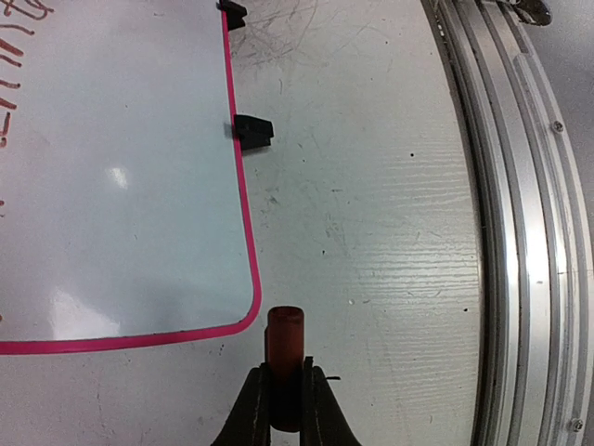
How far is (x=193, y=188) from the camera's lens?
18.6cm

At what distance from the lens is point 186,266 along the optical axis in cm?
16.6

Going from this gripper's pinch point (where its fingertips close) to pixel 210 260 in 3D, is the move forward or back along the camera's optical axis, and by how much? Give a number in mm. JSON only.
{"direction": "forward", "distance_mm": 84}

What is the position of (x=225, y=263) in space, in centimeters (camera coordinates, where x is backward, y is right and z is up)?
(-18.4, -3.8, -2.7)

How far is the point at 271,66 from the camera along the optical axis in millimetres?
270

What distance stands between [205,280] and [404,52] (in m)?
0.257

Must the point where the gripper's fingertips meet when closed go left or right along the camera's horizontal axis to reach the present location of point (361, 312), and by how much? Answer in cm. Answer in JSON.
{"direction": "right", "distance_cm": 4.8}

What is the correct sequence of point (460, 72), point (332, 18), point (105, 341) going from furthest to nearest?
point (332, 18) → point (460, 72) → point (105, 341)

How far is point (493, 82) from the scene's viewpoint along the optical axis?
0.729 feet

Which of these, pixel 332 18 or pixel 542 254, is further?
pixel 332 18

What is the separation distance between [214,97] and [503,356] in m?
0.282

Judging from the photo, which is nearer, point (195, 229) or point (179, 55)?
point (195, 229)

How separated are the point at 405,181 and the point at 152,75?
19.5 cm

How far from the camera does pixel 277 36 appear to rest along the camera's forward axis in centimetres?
28.0

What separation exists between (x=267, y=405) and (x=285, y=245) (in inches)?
6.11

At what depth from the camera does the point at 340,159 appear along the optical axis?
23.4cm

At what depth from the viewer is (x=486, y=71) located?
22.6 cm

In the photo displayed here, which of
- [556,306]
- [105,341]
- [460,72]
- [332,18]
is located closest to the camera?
[105,341]

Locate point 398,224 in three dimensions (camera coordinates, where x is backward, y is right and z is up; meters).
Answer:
(-0.215, 0.077, -0.005)

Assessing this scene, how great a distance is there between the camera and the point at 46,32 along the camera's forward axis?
13.5 centimetres

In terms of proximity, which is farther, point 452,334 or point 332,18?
point 332,18

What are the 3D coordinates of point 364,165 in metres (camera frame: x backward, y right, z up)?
(-0.230, 0.056, 0.038)

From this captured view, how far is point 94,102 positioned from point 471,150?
0.268 meters

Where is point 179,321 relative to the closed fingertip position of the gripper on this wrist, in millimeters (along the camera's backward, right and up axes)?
(-59, -57, -3)

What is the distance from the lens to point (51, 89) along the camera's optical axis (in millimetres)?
134

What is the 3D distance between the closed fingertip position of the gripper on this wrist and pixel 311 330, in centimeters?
11.5

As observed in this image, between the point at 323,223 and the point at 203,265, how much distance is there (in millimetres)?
91
